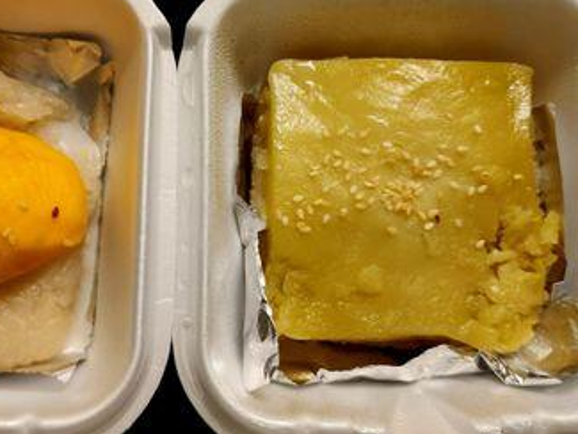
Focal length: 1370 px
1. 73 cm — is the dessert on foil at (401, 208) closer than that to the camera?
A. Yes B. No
A.
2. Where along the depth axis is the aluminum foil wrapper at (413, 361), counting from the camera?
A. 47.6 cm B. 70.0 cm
A.
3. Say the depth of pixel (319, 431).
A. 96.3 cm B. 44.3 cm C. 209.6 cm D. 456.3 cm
B.
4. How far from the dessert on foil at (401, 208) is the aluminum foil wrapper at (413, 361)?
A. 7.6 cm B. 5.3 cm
B.
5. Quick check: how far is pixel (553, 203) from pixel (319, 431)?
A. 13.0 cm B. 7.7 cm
A.
